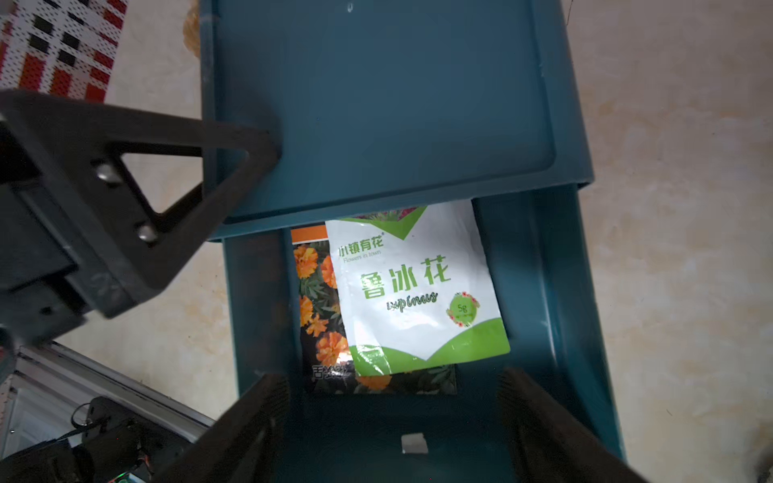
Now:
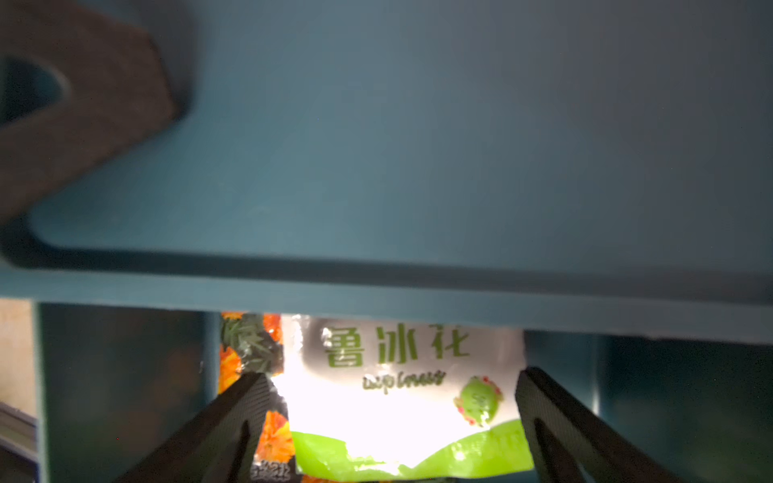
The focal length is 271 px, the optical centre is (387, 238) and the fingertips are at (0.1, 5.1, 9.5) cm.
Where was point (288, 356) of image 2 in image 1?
[340, 295]
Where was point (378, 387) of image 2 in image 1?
[396, 307]
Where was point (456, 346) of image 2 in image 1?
[441, 274]
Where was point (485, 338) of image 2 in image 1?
[458, 264]
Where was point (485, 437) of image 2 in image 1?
[471, 333]
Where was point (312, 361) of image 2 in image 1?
[355, 296]
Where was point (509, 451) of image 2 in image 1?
[489, 340]
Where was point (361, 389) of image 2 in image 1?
[386, 310]
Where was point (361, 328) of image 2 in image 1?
[380, 271]
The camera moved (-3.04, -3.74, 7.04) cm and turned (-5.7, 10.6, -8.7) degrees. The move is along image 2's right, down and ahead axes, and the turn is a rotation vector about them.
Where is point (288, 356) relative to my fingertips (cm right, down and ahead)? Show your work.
Match in image 1: (340, 295)
Lens distortion: small
With the camera's turn undone = (340, 295) rotated by (5.7, -10.6, 8.7) degrees = (281, 258)
Disparity in y = 258 - 356 = -98 px
Pixels from centre = 258 - 238 = 20 px
Depth = (focal length * move down - pixels from centre * move ahead) / disparity = (271 * (-3.74) - 20 * 7.04) / (-98) = (-1013.54 - 140.8) / (-98) = -1154.34 / (-98) = 11.8 cm
Right of the camera: about -4.3 cm
Down from the camera: about 4.8 cm
From the fingertips = (right, down, depth) - fingertips = (-4.3, 4.8, 11.8) - (0.1, 5.1, 9.5) = (-4.4, -0.3, 2.3) cm
If I closed now, would that point be between the fingertips? no
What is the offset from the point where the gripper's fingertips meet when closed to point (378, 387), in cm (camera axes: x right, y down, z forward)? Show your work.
Match in image 1: (396, 307)
Lens distortion: small
With the camera's turn undone = (396, 307) rotated by (5.7, -10.6, 8.7) degrees = (338, 276)
Disparity in y = 276 - 387 = -111 px
Pixels from centre = 276 - 238 = 38 px
Depth = (focal length * move down - pixels from centre * move ahead) / disparity = (271 * (-3.74) - 38 * 7.04) / (-111) = (-1013.54 - 267.52) / (-111) = -1281.06 / (-111) = 11.5 cm
Right of the camera: about -0.4 cm
Down from the camera: about 5.9 cm
From the fingertips = (right, down, depth) - fingertips = (-0.4, 5.9, 11.5) - (0.1, 5.1, 9.5) = (-0.5, 0.8, 2.0) cm
If I closed now, would that point be between the fingertips? maybe
